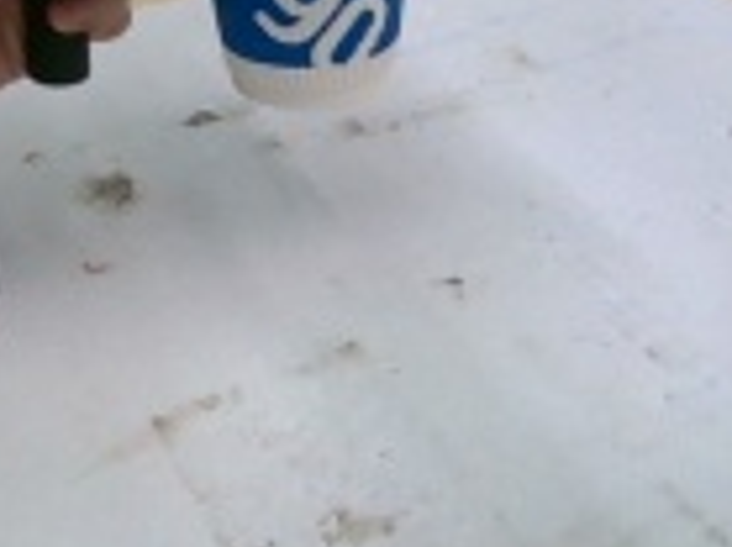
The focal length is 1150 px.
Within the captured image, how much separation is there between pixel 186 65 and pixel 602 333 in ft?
0.910

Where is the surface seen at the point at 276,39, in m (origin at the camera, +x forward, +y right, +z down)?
(0.357, -0.029, -0.074)

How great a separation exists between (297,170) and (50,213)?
4.14 inches

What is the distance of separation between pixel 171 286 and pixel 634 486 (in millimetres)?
181

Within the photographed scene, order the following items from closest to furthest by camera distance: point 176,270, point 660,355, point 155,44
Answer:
point 660,355 → point 176,270 → point 155,44

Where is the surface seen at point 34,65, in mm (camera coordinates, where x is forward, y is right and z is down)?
(403, -120, -75)

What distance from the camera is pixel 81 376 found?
0.389 meters

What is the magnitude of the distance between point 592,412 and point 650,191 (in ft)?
0.422

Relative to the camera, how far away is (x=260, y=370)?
1.267 ft

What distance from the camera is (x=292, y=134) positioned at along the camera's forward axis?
0.510m

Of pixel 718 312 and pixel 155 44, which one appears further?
pixel 155 44

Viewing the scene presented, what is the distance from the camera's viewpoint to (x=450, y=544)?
0.327 m

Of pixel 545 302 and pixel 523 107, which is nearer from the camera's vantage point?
pixel 545 302

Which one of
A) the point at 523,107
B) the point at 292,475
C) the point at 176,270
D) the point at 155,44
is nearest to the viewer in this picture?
the point at 292,475

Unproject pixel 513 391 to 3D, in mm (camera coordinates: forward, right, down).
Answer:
(373, 46, 37)

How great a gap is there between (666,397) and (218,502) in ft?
0.469

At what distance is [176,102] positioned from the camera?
0.540 meters

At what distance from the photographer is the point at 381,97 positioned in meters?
0.535

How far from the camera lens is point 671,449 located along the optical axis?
13.79 inches

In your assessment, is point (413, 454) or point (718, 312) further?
point (718, 312)

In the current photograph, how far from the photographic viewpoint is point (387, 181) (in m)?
0.477

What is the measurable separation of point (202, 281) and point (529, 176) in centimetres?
14.2

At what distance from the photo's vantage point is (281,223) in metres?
0.455
